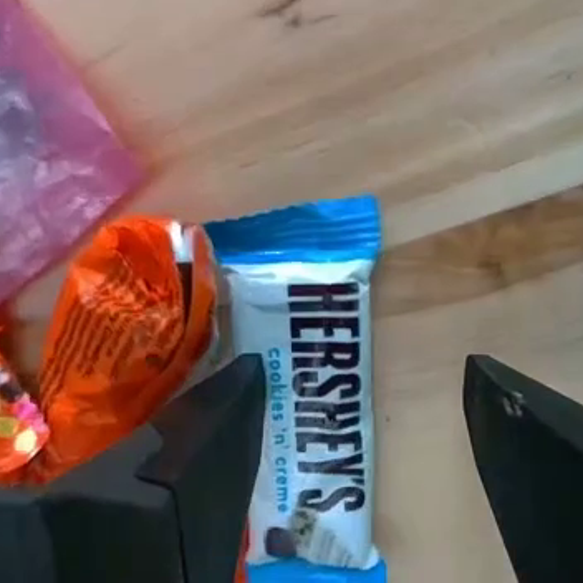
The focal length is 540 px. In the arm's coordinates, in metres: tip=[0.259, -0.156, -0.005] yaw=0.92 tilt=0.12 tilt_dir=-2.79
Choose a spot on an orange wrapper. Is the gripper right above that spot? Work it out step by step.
Orange wrapper: pixel (111, 345)
Spot straight below the gripper: (371, 375)
Gap right in the picture ≈ -0.048 m
Gap up in the picture ≈ 0.011 m
Picture right, in the arm's axes = (cos(yaw), sin(yaw)) = (cos(0.92), sin(0.92)) = (0.606, 0.796)
Picture up, in the arm's axes = (-sin(yaw), cos(yaw)) = (-0.796, 0.606)
Move = gap right × picture right + gap up × picture up = -0.048 × (0.606, 0.796) + 0.011 × (-0.796, 0.606) = (-0.038, -0.032) m
Goal = tip + move = (0.259, -0.156) + (-0.038, -0.032) = (0.221, -0.188) m
Distance to move = √((-0.038)² + (-0.032)²) = 0.050 m
Lined up (within 0.02 m)? 0.050 ≥ 0.02, so no
